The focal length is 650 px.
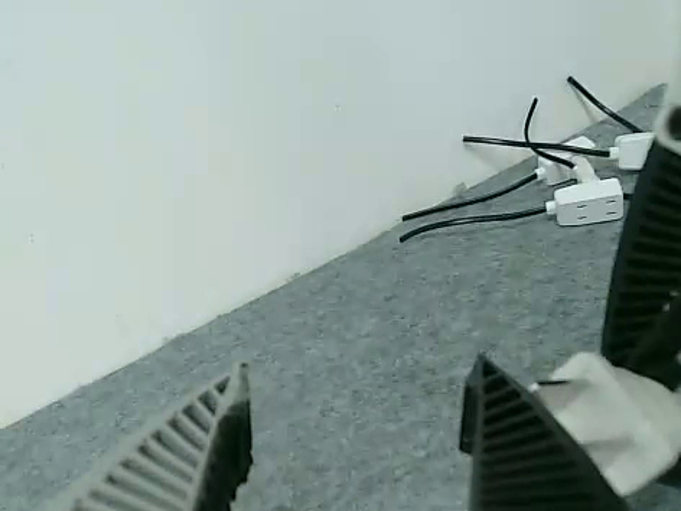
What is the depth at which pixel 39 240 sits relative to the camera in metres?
0.45

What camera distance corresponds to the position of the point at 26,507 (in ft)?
1.31

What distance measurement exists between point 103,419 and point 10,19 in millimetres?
272

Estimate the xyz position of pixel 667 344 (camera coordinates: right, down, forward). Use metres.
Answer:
(0.073, 0.020, 0.148)

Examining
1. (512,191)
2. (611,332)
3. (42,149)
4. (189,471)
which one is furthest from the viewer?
(512,191)

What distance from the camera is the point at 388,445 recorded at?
372 mm

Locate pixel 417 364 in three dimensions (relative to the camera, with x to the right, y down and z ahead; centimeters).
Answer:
(5.1, 7.2, 42.8)

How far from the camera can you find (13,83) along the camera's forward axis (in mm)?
418

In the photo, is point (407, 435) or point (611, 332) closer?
point (611, 332)

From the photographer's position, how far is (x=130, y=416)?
453mm

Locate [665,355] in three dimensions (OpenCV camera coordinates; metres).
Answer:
(0.074, 0.023, 0.150)

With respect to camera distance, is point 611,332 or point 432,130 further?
point 432,130

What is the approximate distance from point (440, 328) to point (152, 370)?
0.22 meters

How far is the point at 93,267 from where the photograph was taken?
478 mm

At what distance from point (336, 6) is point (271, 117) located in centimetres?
10.0

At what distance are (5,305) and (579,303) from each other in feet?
1.30

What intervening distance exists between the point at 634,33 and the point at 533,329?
421 mm

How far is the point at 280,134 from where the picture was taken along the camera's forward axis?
52.4 centimetres

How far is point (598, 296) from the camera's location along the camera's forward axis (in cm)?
44.6

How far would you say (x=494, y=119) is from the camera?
63.2 cm

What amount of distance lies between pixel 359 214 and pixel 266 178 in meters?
0.10

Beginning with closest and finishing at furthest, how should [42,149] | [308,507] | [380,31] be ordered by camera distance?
[308,507] < [42,149] < [380,31]
